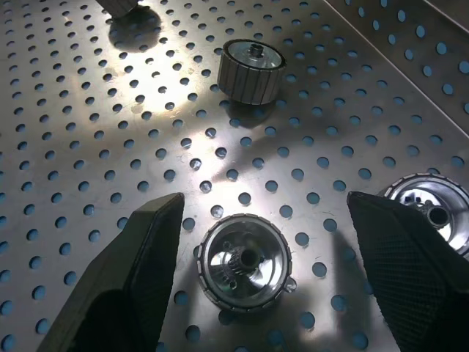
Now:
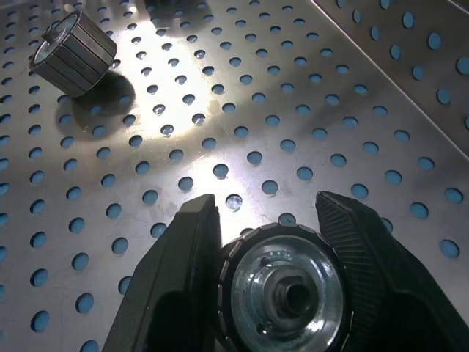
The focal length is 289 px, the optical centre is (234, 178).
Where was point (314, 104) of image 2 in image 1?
[273, 10]
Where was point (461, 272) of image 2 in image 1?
[349, 81]
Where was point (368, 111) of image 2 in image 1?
[307, 12]
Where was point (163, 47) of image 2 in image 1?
out of view
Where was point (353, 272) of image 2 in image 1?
on the gripper
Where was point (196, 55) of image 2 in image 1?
out of view
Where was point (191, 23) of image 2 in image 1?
out of view
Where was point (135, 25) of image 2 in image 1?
out of view
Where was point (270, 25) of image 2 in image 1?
out of view
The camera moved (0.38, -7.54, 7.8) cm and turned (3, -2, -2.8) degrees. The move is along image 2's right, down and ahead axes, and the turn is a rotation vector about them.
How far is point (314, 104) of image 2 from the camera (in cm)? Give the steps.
Match in image 1: (273, 10)
Lens distortion: small
Without the rotation = (273, 10) rotated by (-3, 2, 2.8) degrees = (290, 31)
Shift in y = 31 - 104 = -73 px
Pixels from centre = 31 - 178 = -147 px
Depth = (focal length * move down - pixels from centre * move ahead) / shift = (289 * (-7.54) - (-147) * 7.8) / (-73) = (-2179.06 - (-1146.6)) / (-73) = -1032.46 / (-73) = 14.1 cm
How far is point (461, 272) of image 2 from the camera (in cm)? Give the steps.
Match in image 1: (349, 81)
Lens distortion: too large to triangulate
Depth by eye: about 9.1 cm
